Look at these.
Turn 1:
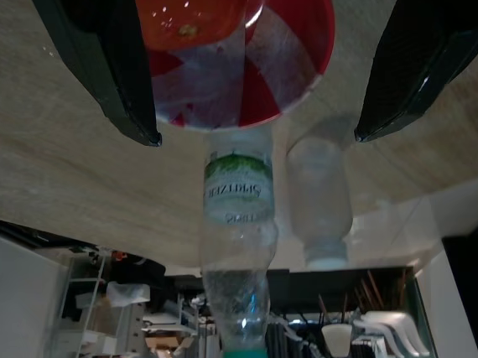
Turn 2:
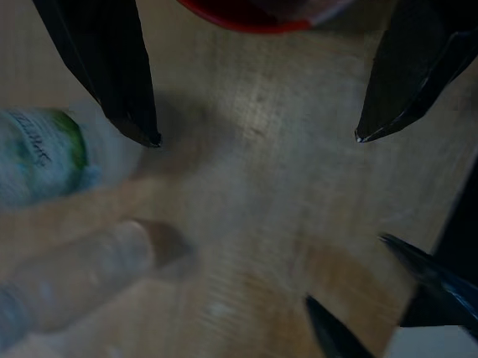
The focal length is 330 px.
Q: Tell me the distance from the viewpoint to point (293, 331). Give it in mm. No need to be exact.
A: 242
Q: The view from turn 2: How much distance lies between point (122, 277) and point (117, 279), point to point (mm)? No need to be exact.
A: 4
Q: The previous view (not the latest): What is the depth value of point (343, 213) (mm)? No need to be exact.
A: 317
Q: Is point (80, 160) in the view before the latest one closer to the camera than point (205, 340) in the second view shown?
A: No.
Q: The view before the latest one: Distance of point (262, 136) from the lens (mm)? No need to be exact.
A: 288
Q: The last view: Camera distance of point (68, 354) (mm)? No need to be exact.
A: 391
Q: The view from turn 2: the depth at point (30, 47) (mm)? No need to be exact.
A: 295
